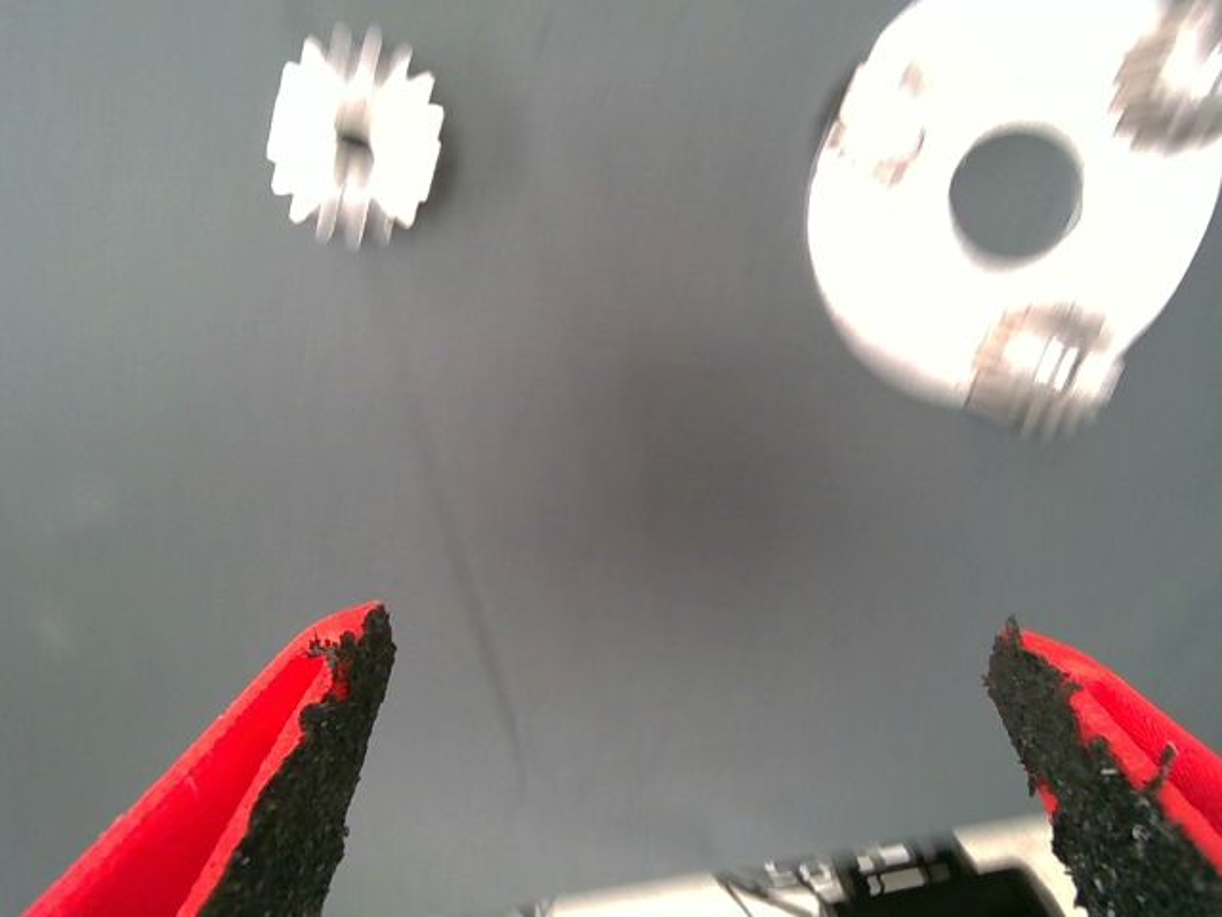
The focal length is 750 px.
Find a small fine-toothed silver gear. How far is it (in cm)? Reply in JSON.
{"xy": [1051, 371], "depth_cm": 27.0}
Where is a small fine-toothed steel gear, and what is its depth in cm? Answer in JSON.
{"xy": [354, 148], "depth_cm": 22.9}
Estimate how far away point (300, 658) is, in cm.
8.2
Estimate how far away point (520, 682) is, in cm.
31.6
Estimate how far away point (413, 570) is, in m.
0.298
